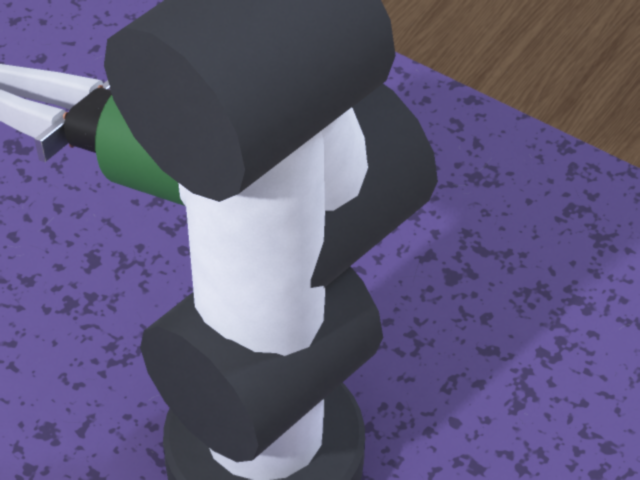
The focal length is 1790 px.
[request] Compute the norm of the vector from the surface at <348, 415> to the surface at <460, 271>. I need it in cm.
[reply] 17 cm
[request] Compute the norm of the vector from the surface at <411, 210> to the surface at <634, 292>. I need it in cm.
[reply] 28 cm
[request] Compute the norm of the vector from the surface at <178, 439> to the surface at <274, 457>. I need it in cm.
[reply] 7 cm
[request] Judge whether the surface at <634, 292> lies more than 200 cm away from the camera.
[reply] nope
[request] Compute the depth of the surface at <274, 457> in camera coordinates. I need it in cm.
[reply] 111 cm
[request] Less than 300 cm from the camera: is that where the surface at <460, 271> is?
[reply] yep
